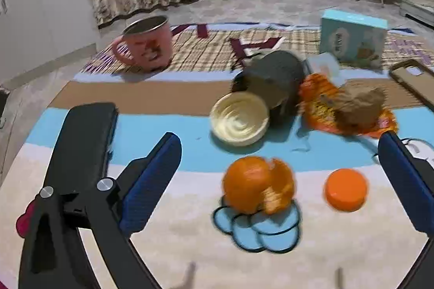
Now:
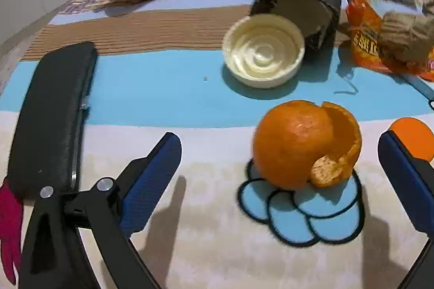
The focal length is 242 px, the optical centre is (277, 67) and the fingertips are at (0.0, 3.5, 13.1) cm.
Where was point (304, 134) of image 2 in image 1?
[250, 176]
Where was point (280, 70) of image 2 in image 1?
[251, 133]
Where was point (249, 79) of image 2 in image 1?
[229, 139]
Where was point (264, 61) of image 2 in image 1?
[240, 127]
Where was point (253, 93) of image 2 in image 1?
[232, 149]
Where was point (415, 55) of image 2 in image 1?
[361, 119]
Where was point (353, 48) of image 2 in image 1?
[311, 115]
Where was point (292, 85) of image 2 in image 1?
[260, 144]
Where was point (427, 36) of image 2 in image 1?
[370, 103]
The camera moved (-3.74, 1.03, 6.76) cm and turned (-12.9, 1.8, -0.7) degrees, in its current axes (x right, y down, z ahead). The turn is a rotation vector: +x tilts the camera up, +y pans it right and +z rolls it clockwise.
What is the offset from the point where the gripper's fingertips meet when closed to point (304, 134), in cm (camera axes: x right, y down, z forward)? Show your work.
Match in image 1: (250, 176)
Lens distortion: noticeable, but triangulation still works here
Without the rotation = (250, 176) rotated by (12.9, -1.8, 0.7) degrees = (243, 115)
Shift in x = 243 - 304 = -61 px
Pixels from centre = 243 - 277 = -34 px
Depth = (focal length * move right - pixels from centre * move ahead) / shift = (242 * (-3.74) - (-34) * 6.76) / (-61) = (-905.08 - (-229.84)) / (-61) = -675.24 / (-61) = 11.1 cm
Right of the camera = (x - centre x) * depth / focal length = (304 - 277) * 11.1 / 242 = 1.2 cm
Down from the camera = (y - centre y) * depth / focal length = (134 - 67) * 11.1 / 242 = 3.1 cm
From the fingertips = (right, down, depth) - fingertips = (1.2, 3.1, 11.1) - (0.0, 3.5, 13.1) = (1.2, -0.4, -2.0) cm
Between the fingers? yes
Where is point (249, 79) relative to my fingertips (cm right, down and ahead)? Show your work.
Match in image 1: (229, 139)
Lens distortion: too large to triangulate
Depth by eye ≈ 16.6 cm
Right of the camera = (x - centre x) * depth / focal length = (249 - 277) * 16.6 / 242 = -1.9 cm
Down from the camera = (y - centre y) * depth / focal length = (79 - 67) * 16.6 / 242 = 0.8 cm
From the fingertips = (right, down, depth) - fingertips = (-1.9, 0.8, 16.6) - (0.0, 3.5, 13.1) = (-1.9, -2.7, 3.5) cm
Between the fingers? no
